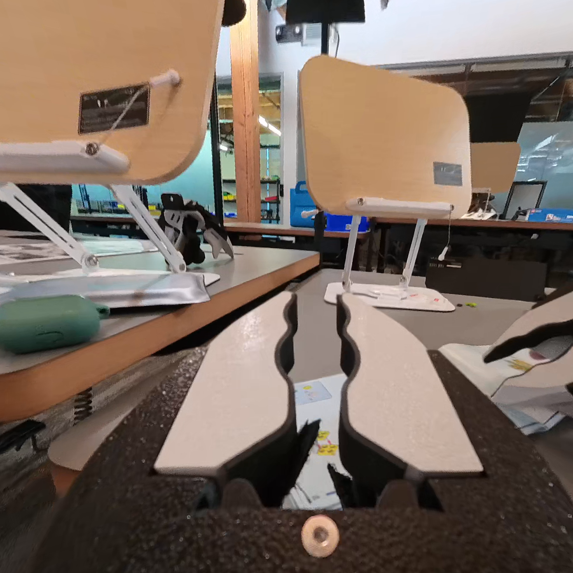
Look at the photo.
Judging by eye, the wooden book stand at pixel <383, 139> is 54cm from the camera.
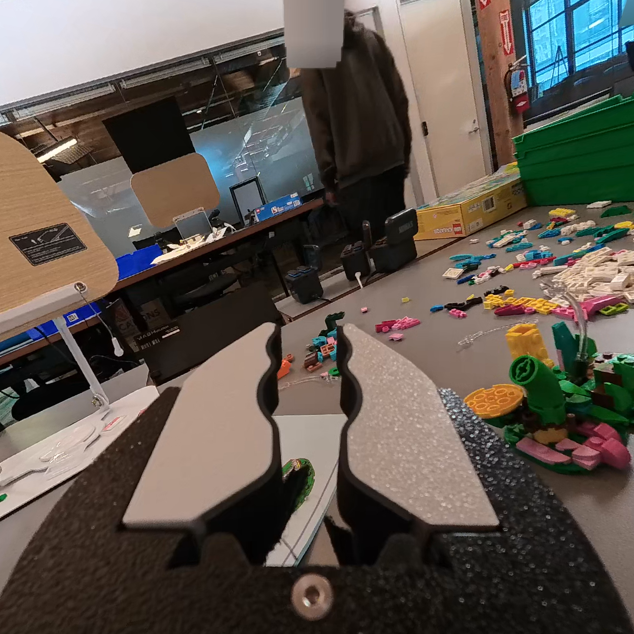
Judging by eye, the surface at <456, 450> is 7cm from the camera.
